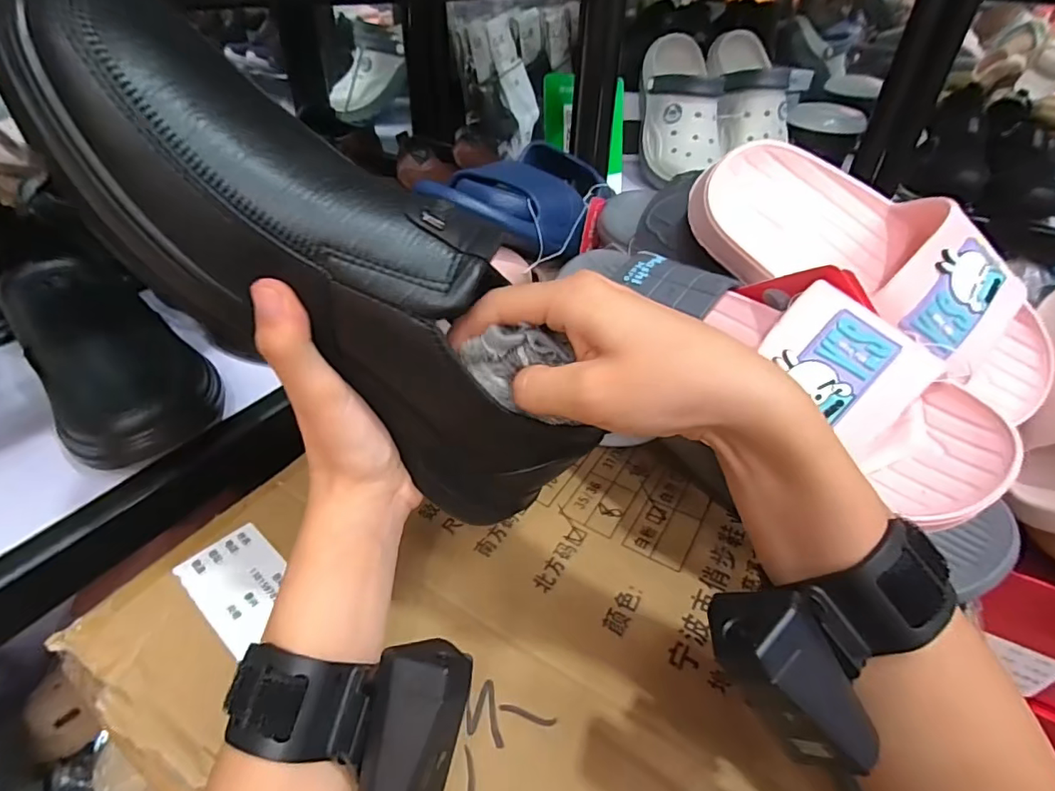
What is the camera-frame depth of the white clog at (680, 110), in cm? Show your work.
Opposite edges: (680, 32), (680, 175)
Actual span across the view: about 21.1 cm
Apparent span = 175 - 32 = 143 px
Focal length: about 530 px
Depth = focal length * actual span / apparent span = 530 * 21.1 / 143 = 78.2 cm
